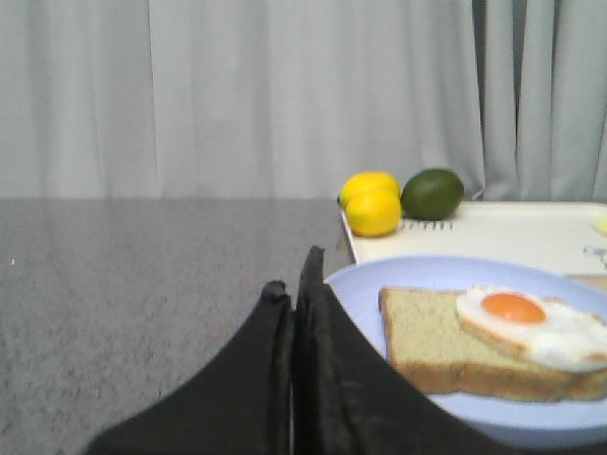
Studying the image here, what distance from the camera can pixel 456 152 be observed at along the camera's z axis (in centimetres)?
78.4

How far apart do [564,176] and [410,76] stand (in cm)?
30.3

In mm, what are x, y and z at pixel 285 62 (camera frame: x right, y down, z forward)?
(-27, -248, 738)

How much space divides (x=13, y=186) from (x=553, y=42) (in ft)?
2.838

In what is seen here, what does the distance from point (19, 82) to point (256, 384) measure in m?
0.817

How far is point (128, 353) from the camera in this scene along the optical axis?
0.351 metres

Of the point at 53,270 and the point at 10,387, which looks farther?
the point at 53,270

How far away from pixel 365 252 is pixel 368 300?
5.79 inches

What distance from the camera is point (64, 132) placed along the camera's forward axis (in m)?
0.760

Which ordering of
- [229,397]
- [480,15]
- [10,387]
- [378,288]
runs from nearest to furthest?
[229,397] < [10,387] < [378,288] < [480,15]

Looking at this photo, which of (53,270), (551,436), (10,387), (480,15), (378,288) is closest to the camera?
(551,436)

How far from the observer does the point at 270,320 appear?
4.00 inches

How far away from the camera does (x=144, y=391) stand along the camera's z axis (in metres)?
0.308

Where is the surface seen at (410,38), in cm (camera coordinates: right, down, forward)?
(15.9, -28.0, 72.7)

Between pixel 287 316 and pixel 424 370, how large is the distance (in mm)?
205

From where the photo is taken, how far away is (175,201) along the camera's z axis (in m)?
0.787

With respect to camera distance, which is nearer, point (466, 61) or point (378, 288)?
point (378, 288)

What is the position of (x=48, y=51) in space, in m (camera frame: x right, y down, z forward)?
(-0.374, -0.259, 0.724)

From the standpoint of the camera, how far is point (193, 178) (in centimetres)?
79.1

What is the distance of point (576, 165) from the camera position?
0.797 meters

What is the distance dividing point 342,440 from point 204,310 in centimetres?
36.2

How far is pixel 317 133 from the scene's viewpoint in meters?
0.774

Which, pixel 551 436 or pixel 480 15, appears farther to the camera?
pixel 480 15
